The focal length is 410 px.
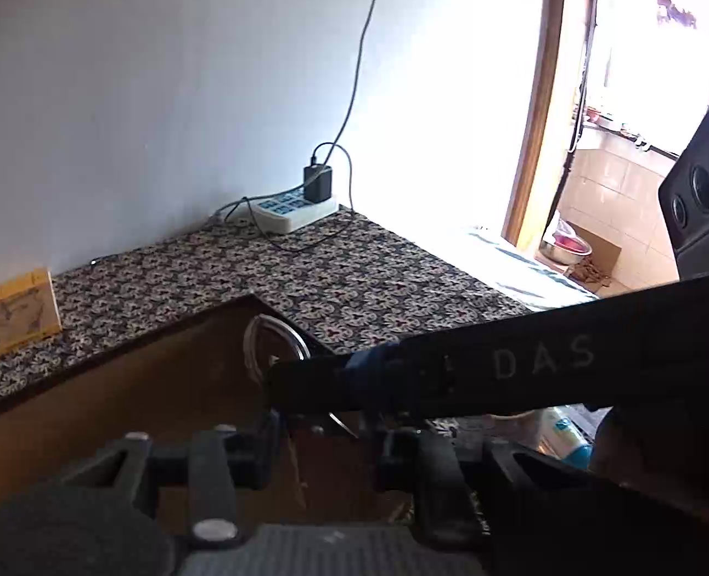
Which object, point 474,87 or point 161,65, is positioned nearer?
point 161,65

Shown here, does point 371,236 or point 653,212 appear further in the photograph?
point 653,212

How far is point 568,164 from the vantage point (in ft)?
5.339

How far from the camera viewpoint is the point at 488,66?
1.048 m

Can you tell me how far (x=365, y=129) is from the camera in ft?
2.792

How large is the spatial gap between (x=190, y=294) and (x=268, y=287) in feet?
0.346

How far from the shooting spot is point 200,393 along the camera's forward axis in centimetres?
33.3

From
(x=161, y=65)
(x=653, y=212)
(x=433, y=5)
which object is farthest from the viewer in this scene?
(x=653, y=212)

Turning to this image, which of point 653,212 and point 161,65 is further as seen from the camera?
point 653,212

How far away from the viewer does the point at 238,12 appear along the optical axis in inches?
21.67

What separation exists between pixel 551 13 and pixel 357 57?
1005 mm

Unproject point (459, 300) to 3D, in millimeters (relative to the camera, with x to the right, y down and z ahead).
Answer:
(144, 17, 549)

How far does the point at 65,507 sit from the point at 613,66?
8.128 feet

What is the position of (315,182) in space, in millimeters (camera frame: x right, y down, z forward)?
(-66, -184, 695)

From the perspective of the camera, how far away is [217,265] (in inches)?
22.80

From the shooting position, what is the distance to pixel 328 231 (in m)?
0.698

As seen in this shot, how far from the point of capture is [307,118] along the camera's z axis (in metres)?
0.742

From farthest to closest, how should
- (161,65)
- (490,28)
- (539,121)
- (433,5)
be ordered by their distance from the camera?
(539,121)
(490,28)
(433,5)
(161,65)

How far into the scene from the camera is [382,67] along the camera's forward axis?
2.634ft

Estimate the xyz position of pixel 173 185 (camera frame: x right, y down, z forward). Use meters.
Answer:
(-0.300, -0.176, 0.620)

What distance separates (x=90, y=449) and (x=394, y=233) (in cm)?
57.7

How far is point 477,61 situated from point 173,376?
44.36 inches

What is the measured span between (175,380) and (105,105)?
45.3 centimetres
